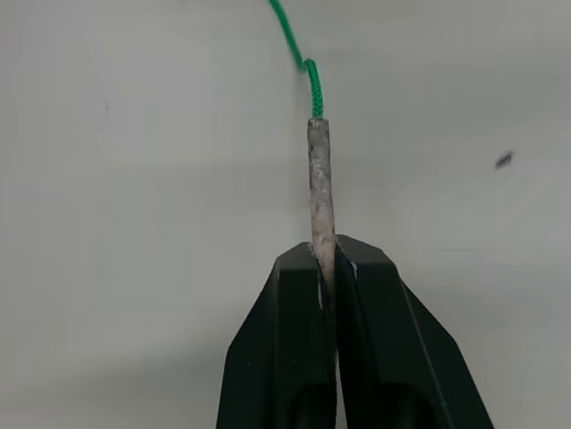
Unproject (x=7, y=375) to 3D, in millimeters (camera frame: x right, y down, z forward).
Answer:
(-70, 40, 105)

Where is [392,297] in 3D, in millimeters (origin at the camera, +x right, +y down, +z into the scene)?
(17, 13, 69)

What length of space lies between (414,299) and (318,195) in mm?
33

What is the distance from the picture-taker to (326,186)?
0.098m

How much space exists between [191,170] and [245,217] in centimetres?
2.0

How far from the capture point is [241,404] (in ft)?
0.196

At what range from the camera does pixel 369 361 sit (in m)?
0.061

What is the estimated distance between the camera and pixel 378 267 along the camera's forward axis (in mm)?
76

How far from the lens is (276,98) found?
12.0cm

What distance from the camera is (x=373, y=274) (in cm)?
7.4

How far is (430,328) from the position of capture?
0.223 feet

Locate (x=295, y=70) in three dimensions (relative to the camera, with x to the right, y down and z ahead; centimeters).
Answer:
(0.3, -4.1, 12.3)

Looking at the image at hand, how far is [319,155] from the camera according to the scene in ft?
0.333

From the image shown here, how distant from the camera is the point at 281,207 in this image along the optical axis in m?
0.112
